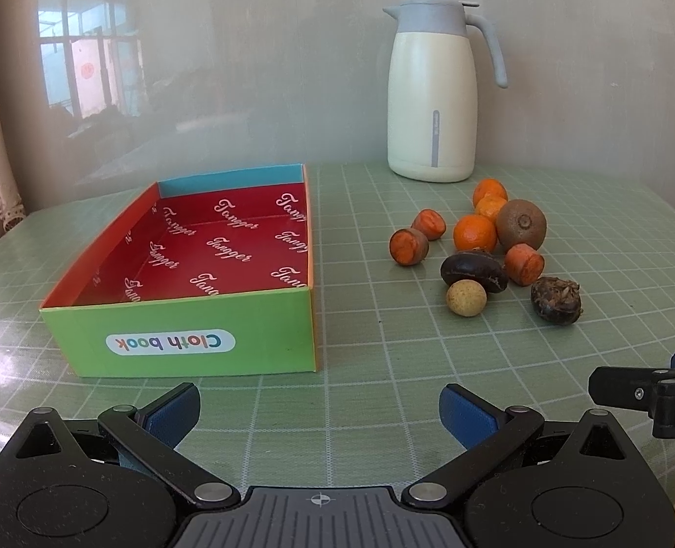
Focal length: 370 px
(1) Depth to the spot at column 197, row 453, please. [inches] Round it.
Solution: ~6in
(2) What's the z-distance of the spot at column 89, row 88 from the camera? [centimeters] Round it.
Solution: ~48cm
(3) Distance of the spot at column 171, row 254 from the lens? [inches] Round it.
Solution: ~13in
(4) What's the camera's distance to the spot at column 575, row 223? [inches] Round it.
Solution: ~15in
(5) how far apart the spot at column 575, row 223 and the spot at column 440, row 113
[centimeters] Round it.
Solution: ~22cm
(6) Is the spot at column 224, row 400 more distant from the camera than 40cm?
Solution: no
